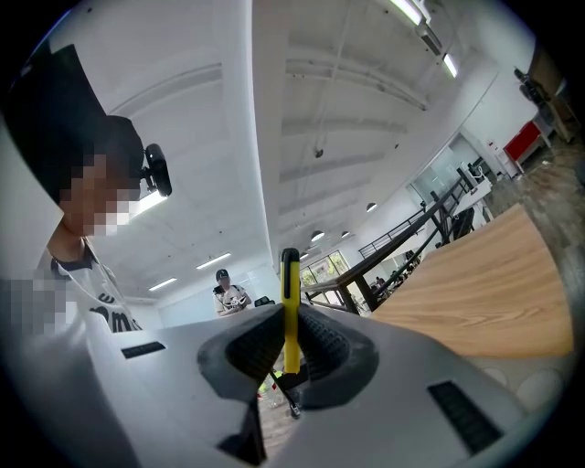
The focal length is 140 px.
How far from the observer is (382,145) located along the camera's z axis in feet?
12.84

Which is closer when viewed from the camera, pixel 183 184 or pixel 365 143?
pixel 183 184

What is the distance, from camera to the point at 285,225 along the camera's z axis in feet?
19.27

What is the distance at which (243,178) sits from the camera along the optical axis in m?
3.01

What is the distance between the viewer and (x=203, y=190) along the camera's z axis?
2.72 meters

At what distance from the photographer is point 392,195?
5.75 meters

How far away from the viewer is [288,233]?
6298 mm

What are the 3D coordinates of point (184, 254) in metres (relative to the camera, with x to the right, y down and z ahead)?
(-3.883, 0.704, 4.271)

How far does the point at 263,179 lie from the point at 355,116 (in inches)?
123.71

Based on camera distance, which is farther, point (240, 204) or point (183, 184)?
point (240, 204)

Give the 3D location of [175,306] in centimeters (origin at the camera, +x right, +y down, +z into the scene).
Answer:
(-478.4, 297.7, 437.0)

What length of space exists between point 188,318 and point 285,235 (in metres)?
5.48

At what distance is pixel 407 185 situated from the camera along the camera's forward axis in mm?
5034

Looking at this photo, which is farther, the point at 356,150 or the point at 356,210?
the point at 356,210

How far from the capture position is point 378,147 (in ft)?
12.95

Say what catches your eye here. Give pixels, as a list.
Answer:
- person (228, 295)
- utility knife (289, 311)

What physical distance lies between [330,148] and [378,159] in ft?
9.67

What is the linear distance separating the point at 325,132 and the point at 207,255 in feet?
19.32
